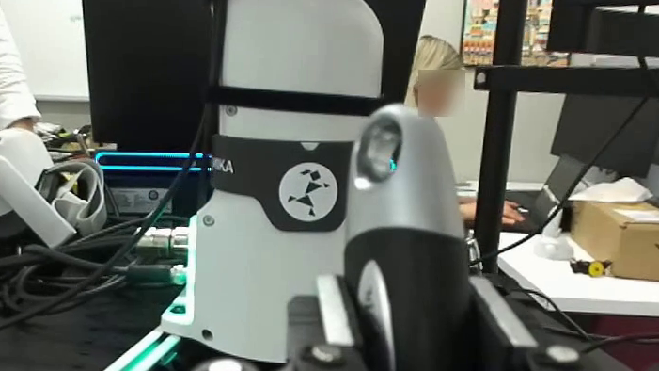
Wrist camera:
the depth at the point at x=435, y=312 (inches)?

5.7 in.

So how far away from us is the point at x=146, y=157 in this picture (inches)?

33.1 in.

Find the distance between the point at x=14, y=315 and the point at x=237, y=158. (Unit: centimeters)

29.2 cm.

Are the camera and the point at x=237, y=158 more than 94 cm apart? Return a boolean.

False

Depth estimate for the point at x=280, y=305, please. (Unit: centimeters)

43.4 cm.

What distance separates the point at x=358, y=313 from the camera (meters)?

0.150 m.

